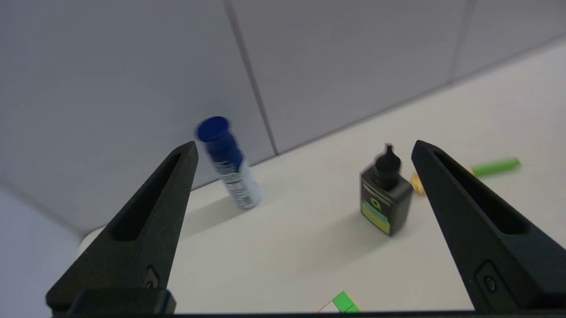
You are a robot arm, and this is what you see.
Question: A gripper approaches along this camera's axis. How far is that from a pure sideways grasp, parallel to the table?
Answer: 46°

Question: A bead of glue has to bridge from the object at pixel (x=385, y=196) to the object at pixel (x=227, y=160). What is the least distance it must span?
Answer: 0.170 meters

